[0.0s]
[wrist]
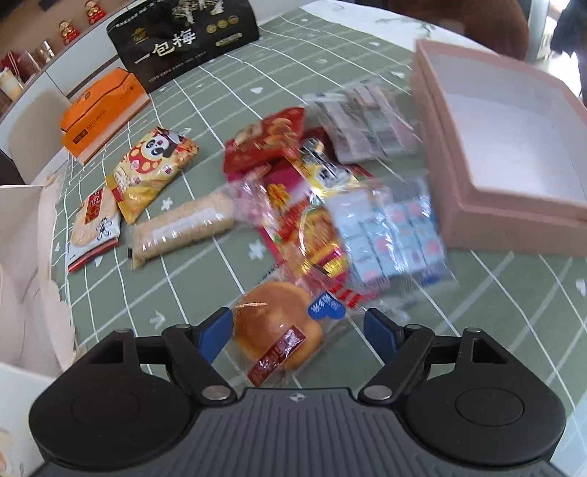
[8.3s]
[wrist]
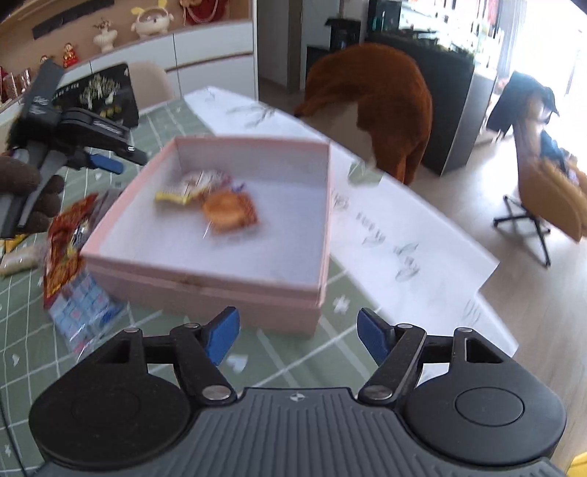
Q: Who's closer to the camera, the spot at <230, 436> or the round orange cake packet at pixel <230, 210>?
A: The spot at <230, 436>.
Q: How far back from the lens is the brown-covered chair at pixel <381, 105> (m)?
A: 0.758 m.
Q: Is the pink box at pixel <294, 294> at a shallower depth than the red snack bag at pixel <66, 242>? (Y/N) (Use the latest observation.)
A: Y.
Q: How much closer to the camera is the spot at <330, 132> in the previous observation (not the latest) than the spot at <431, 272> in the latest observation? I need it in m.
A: 0.042 m.
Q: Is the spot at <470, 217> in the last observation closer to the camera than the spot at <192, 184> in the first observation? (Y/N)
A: N.
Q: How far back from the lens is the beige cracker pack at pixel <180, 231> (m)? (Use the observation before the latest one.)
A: 0.205 m.
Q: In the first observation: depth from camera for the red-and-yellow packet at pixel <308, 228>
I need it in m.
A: 0.195 m.
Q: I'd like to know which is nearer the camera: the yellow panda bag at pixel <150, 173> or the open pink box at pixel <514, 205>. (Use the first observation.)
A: The open pink box.
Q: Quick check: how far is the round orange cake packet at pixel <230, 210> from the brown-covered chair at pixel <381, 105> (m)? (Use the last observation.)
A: 0.716 m.
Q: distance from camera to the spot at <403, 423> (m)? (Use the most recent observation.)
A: 0.047 m.
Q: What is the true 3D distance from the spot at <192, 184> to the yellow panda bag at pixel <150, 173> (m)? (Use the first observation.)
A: 0.048 m.
